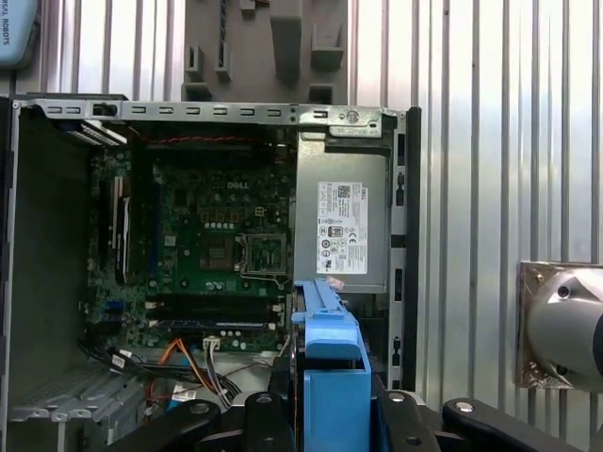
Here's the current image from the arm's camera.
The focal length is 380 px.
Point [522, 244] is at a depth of 47.9 cm.
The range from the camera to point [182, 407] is 10.9 cm.
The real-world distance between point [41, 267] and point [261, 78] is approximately 32.5 cm.
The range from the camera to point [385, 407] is 10.9 cm.
